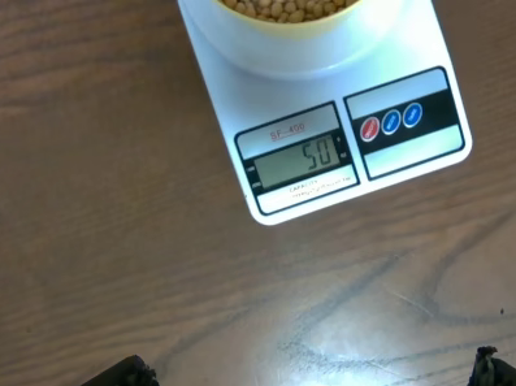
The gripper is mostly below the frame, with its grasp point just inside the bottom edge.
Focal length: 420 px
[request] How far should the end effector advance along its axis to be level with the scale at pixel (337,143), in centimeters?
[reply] approx. 19.7 cm
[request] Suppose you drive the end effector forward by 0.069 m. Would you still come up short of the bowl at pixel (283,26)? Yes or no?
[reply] yes
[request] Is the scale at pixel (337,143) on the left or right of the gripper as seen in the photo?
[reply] right
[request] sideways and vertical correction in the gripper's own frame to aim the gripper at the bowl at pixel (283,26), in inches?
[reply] left: 0.6 in; up: 2.9 in
